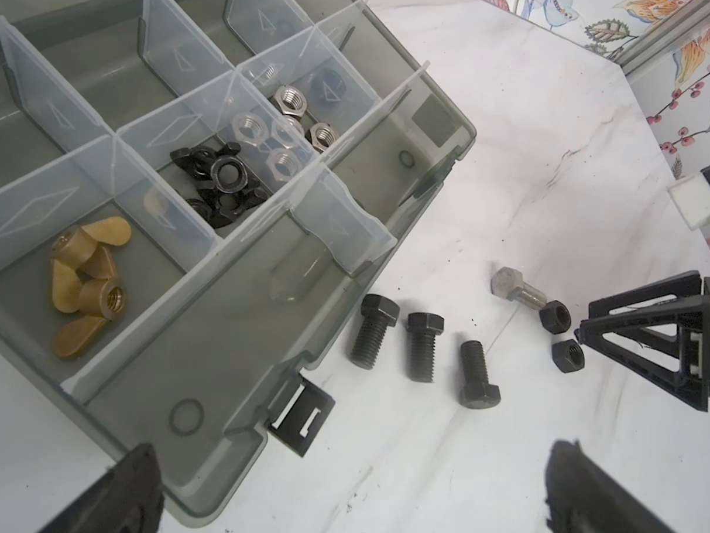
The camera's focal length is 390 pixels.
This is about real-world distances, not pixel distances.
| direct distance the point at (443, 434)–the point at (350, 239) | 5 inches. |
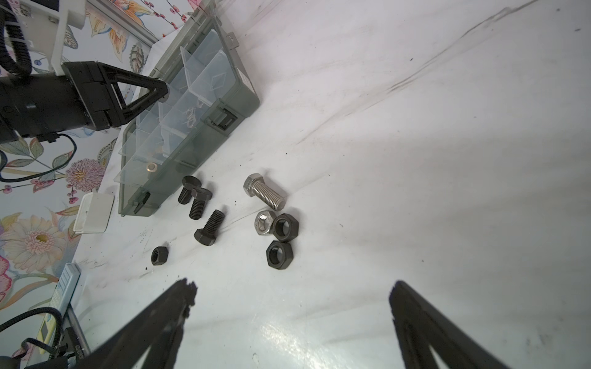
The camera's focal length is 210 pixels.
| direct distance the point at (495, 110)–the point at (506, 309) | 5 inches. |
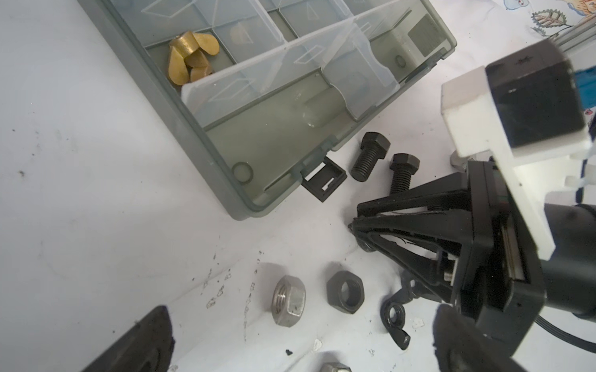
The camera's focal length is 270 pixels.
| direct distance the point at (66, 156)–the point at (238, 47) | 5 inches. |
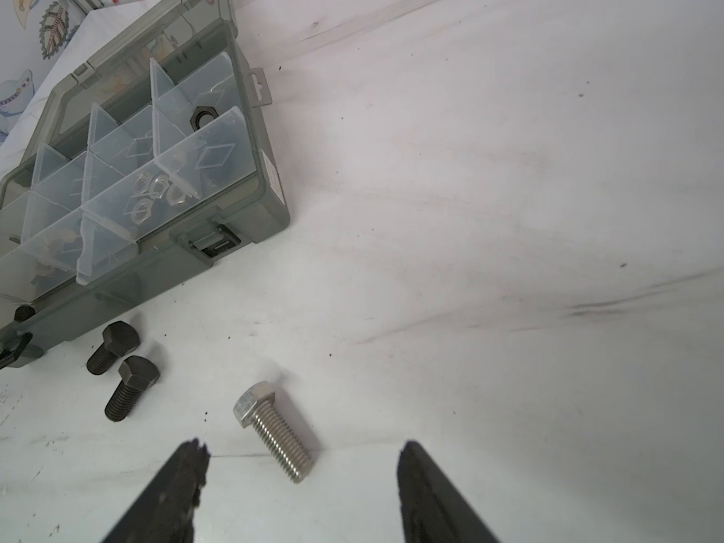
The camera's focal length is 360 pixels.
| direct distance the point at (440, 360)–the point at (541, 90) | 6 inches. |
